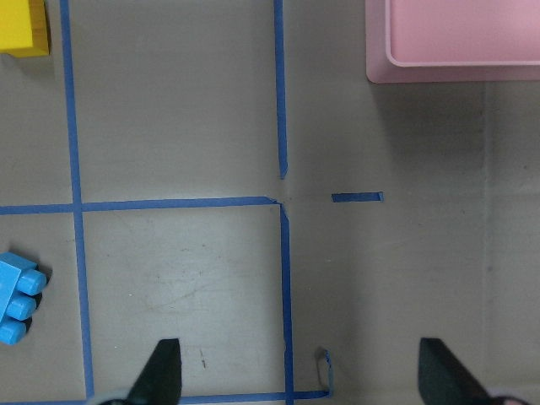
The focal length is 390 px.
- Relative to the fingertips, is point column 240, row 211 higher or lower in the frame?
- In the frame, point column 240, row 211 appears higher than the fingertips.
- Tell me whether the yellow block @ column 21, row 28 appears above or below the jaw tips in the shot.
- The yellow block @ column 21, row 28 appears above the jaw tips in the shot.
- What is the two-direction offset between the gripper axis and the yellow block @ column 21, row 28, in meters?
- Translate 0.277 m left and 0.212 m up.
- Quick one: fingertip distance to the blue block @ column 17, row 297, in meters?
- Close to 0.410 m.
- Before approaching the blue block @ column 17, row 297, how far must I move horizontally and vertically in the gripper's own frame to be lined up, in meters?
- Move 0.300 m left and 0.078 m down.
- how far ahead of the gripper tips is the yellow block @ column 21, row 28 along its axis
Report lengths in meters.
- Something like 0.270 m.
